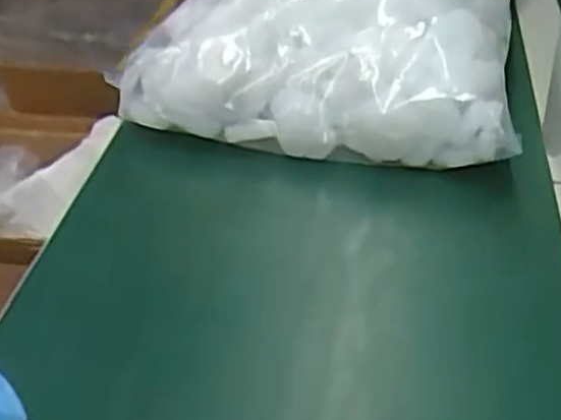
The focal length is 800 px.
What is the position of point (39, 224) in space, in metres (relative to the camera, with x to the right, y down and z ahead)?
(-0.233, 0.013, 0.797)

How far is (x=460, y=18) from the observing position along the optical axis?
0.526 metres

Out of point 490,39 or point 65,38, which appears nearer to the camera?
point 490,39

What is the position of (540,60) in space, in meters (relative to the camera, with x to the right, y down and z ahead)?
(0.279, -0.161, 0.835)

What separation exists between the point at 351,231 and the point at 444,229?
55 mm

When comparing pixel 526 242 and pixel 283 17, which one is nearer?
pixel 526 242

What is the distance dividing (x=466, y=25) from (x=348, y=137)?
0.121 m

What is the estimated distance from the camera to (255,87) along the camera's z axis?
20.26 inches

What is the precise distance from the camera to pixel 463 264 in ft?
1.442

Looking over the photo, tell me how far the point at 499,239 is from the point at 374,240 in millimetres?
71

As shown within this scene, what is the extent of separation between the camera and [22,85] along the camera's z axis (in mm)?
1103

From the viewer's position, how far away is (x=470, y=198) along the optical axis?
468 mm

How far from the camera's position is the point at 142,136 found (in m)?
0.532

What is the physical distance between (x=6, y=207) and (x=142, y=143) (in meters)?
0.337

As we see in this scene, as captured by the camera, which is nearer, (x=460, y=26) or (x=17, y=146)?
(x=460, y=26)

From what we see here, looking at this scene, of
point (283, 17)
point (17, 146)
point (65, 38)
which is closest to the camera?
point (283, 17)

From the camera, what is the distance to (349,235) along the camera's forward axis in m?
0.469

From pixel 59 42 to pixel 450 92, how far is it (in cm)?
160.7

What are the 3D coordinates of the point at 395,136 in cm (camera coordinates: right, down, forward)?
(7.2, -4.6, 49.7)

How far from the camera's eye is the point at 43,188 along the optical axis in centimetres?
79.8

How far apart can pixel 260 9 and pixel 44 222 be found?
357mm

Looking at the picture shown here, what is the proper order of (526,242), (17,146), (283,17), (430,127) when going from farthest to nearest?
1. (17,146)
2. (283,17)
3. (430,127)
4. (526,242)

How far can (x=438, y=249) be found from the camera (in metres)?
0.445
